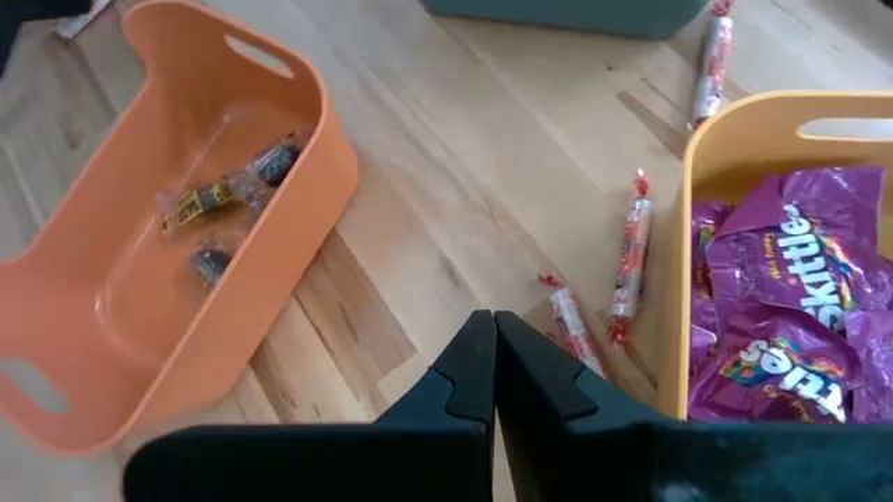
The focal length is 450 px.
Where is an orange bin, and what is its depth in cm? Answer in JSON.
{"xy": [169, 265], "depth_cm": 28.8}
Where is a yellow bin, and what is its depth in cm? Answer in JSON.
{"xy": [782, 166], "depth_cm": 19.9}
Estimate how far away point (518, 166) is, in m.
0.26
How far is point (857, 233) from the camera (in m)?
0.19
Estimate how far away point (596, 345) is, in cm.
23.4
